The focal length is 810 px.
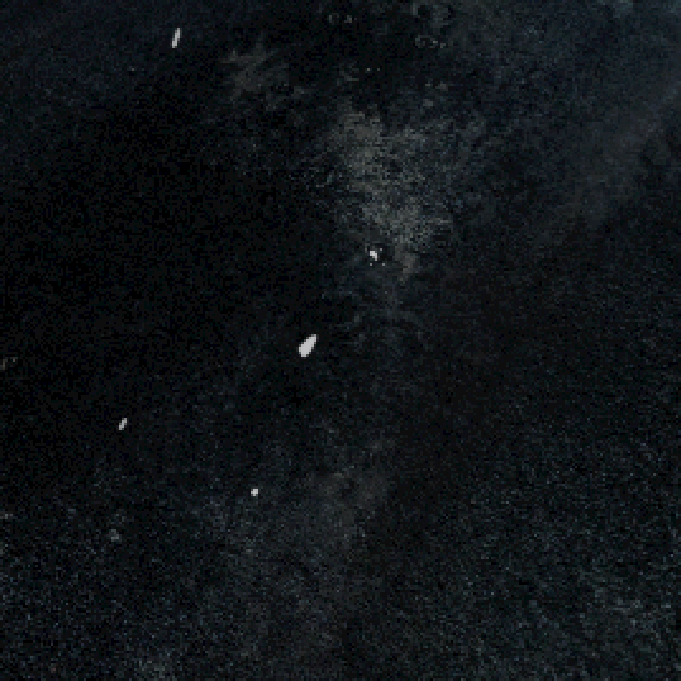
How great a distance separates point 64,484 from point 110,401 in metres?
0.43

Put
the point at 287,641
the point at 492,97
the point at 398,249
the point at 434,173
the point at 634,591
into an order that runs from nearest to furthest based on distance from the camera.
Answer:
the point at 287,641, the point at 634,591, the point at 398,249, the point at 434,173, the point at 492,97

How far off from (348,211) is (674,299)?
1609 mm

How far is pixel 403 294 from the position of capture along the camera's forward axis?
13.3 feet

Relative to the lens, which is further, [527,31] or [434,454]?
[527,31]

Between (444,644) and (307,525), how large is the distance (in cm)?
61

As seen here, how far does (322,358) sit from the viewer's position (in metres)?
3.76

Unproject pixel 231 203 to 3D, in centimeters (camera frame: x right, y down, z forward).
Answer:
(-61, -76, 436)

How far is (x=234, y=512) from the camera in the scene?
325 cm

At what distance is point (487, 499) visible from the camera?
11.2ft

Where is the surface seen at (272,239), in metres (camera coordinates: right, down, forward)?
(-0.37, -0.54, 4.22)

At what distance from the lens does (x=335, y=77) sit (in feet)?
17.1

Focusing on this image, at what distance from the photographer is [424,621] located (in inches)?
121

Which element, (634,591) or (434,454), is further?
(434,454)

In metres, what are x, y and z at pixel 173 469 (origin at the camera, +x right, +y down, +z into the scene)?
(-0.70, 0.52, 3.33)

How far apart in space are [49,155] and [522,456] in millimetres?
3039

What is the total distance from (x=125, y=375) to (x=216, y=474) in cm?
65

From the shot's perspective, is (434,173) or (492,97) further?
(492,97)

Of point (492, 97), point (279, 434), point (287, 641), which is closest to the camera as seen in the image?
point (287, 641)

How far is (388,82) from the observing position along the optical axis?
5.21 m

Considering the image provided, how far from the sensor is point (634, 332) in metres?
4.02

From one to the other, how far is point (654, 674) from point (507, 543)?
1.92 feet

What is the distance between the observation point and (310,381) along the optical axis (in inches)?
145
